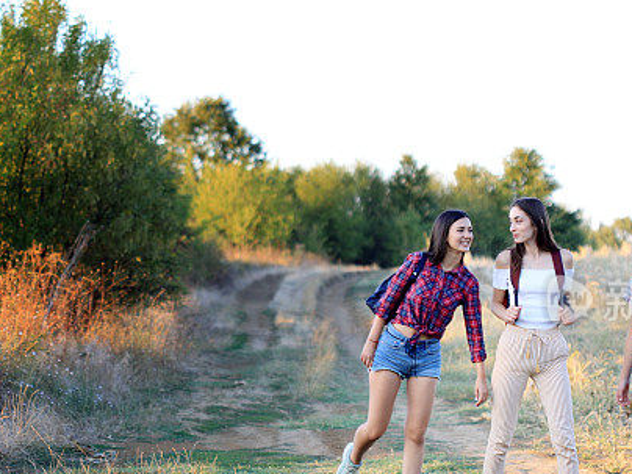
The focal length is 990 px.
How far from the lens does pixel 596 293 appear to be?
2494 cm

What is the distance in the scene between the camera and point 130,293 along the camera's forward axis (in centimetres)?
2041

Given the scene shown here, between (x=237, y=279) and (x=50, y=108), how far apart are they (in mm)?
22547

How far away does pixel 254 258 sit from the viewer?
50061mm

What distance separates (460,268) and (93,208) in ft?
42.2

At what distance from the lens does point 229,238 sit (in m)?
53.2

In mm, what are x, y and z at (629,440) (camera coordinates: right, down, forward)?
(3373, 2194, 10702)

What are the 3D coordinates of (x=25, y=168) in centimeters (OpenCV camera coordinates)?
(-529, -125, 1789)

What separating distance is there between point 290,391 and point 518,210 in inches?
410

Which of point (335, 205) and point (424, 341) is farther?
point (335, 205)

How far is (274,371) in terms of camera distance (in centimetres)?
1912

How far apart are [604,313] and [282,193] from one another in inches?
1452

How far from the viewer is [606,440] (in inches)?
425

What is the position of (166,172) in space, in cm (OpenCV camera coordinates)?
(-315, -135, 2079)

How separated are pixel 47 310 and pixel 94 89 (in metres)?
5.48

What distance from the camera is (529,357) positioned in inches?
264

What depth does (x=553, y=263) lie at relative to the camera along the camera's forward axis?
6.73 meters

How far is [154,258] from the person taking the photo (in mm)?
20309

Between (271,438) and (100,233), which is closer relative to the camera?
(271,438)

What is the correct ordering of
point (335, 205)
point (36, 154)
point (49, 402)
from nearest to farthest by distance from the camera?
1. point (49, 402)
2. point (36, 154)
3. point (335, 205)

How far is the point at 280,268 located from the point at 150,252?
29.4 meters

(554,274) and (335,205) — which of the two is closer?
(554,274)

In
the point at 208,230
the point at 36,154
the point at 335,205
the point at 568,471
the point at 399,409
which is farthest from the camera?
the point at 335,205
